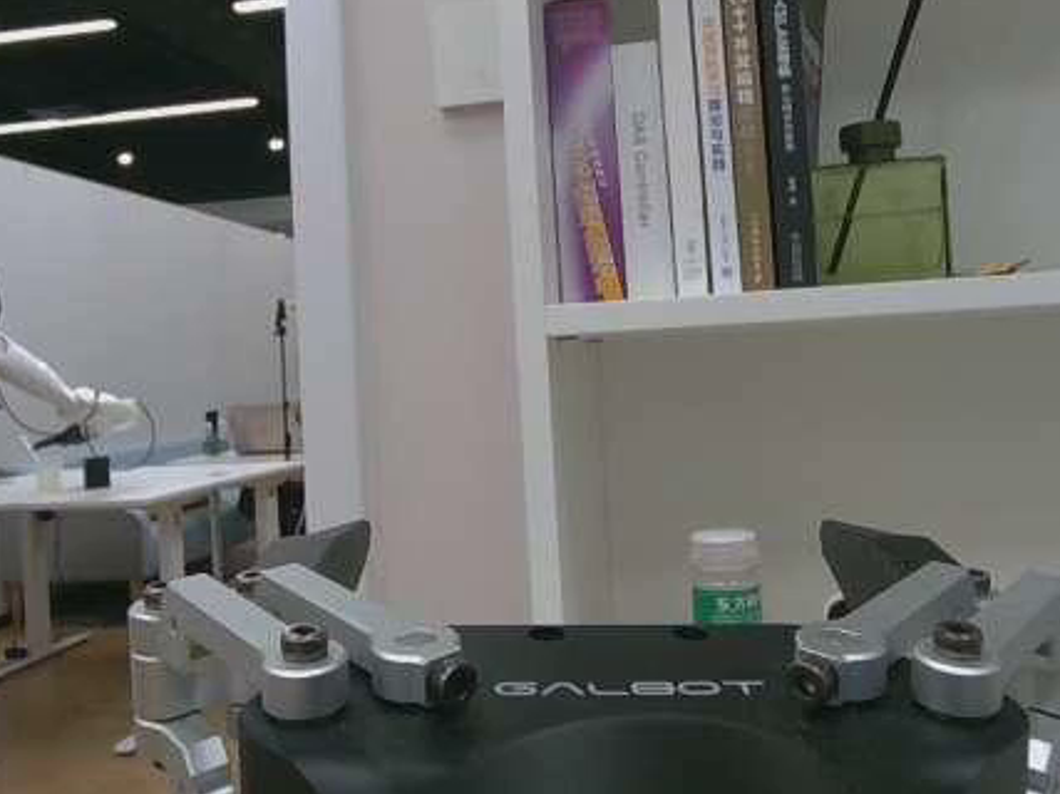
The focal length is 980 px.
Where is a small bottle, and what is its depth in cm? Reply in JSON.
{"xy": [728, 599], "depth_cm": 55.5}
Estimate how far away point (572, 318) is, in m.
0.56
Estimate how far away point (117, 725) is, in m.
2.87
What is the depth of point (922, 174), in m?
0.63
